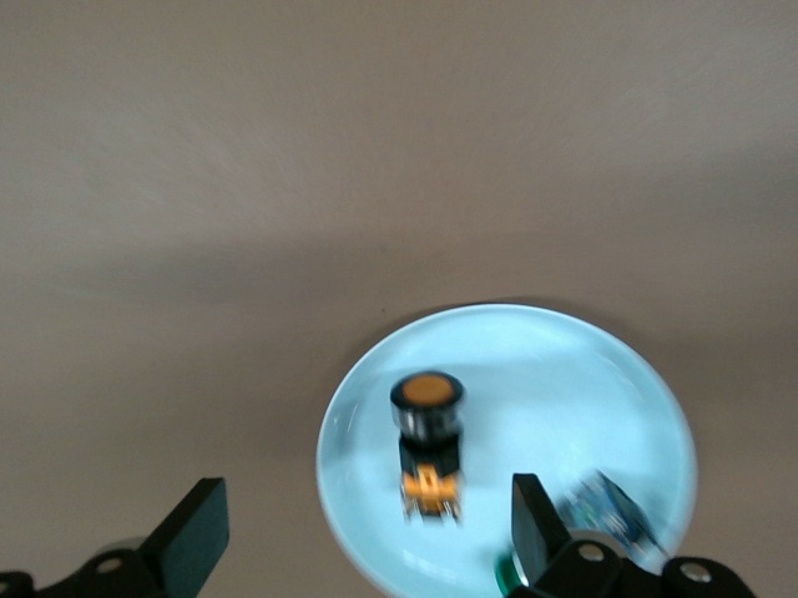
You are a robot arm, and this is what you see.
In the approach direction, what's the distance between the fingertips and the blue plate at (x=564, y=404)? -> about 81 mm
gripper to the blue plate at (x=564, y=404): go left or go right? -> right
